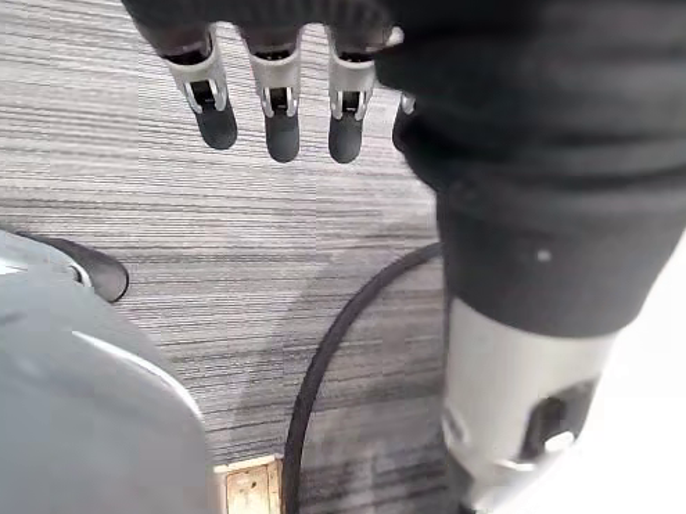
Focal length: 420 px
farther item, point x=158, y=259 vs point x=349, y=125 - point x=158, y=259
larger camera distance point x=369, y=234 or point x=567, y=132 - point x=369, y=234
point x=316, y=209–point x=158, y=259 distance - 9.1in
camera depth of point x=387, y=268 - 26.2in
